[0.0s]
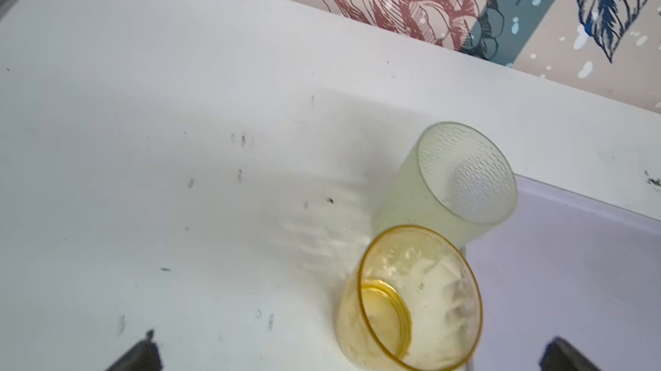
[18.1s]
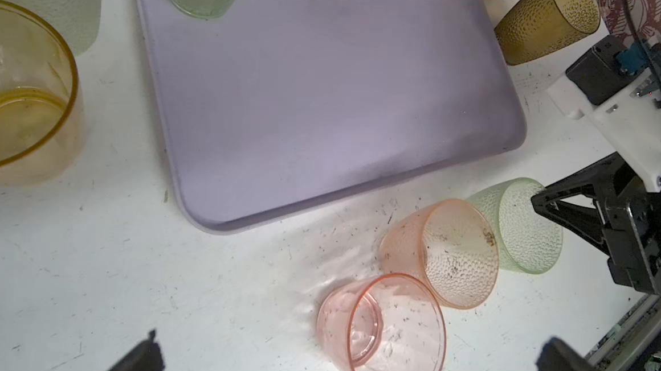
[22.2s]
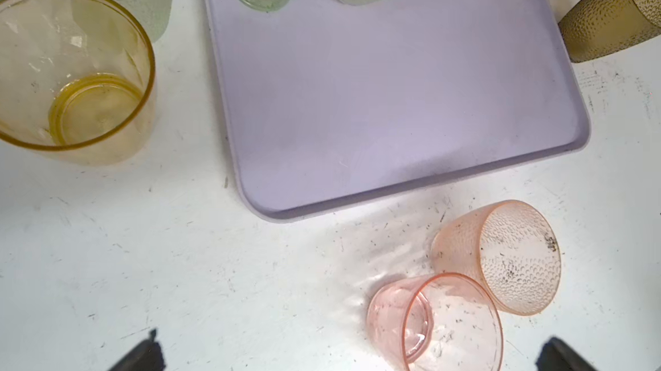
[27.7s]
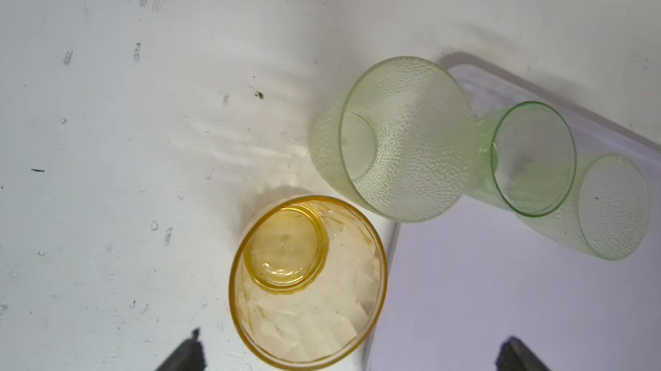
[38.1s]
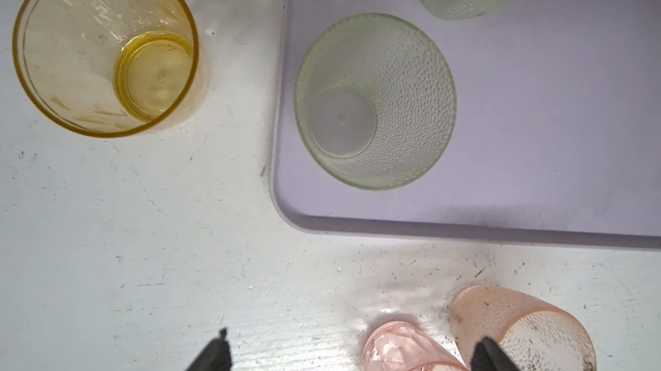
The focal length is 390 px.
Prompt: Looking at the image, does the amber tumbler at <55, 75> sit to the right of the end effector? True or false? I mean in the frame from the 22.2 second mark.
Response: False.

